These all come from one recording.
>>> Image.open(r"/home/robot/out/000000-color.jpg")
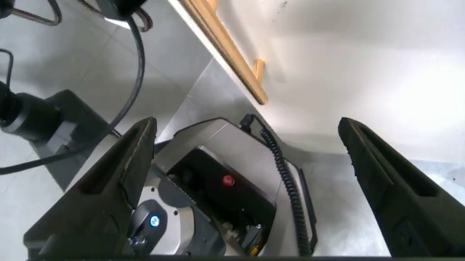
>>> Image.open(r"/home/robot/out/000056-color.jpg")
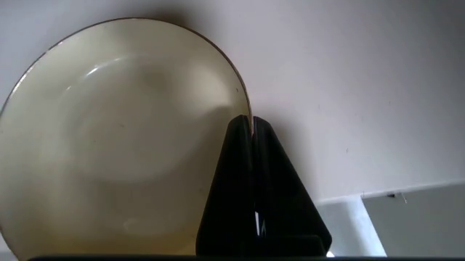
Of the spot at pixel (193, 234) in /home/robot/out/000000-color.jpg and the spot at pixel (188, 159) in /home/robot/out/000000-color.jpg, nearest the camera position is the spot at pixel (193, 234) in /home/robot/out/000000-color.jpg.
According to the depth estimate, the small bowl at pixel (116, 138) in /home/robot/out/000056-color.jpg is 16 cm from the camera.
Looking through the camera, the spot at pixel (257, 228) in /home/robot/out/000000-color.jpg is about 52 cm away.
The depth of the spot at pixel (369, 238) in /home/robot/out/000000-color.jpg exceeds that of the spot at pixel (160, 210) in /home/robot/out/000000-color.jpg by 26 cm.
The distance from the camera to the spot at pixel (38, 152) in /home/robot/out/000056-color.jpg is 15 cm.
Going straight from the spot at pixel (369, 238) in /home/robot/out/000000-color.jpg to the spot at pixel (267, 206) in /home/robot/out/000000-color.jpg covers 34 cm.
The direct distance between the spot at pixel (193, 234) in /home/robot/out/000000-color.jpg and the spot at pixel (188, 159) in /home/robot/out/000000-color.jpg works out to 26 cm.
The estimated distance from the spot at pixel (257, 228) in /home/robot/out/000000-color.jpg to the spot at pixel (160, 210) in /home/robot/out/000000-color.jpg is 24 cm.
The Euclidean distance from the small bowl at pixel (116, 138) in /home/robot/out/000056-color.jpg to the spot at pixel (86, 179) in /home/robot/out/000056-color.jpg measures 3 cm.
